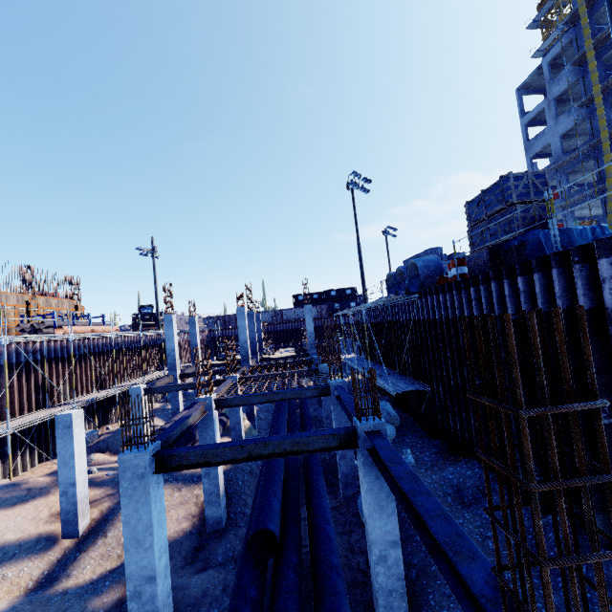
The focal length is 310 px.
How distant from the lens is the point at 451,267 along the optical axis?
38.3 feet

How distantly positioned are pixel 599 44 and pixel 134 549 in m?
44.6

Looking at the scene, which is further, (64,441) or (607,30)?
(607,30)

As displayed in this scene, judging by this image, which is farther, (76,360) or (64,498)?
(76,360)

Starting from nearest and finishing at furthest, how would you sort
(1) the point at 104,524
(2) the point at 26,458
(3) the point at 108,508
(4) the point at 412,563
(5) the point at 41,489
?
(4) the point at 412,563
(1) the point at 104,524
(3) the point at 108,508
(5) the point at 41,489
(2) the point at 26,458

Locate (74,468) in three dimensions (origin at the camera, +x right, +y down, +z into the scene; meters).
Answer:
(-8.28, 5.79, 10.93)

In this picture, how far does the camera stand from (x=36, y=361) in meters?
16.8

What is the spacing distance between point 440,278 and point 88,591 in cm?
1614

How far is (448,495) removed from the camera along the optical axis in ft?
30.8

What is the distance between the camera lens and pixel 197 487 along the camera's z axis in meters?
13.0

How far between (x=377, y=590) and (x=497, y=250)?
9299 mm

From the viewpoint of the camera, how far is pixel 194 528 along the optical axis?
11.2m

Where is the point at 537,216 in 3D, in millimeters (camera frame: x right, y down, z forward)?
(6507, -2509, 8586)

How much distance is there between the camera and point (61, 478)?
1088 centimetres

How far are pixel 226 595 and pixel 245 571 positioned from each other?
2913mm

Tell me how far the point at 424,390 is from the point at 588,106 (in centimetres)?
3357

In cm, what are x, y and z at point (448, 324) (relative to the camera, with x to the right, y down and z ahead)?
(524, 68, 1123)

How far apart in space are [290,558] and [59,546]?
9.33 metres

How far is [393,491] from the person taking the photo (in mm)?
4816

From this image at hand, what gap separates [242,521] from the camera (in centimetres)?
1135

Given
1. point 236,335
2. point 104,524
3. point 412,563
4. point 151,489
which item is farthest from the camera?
point 236,335

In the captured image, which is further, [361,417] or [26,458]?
[26,458]

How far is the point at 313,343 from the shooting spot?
2650 centimetres
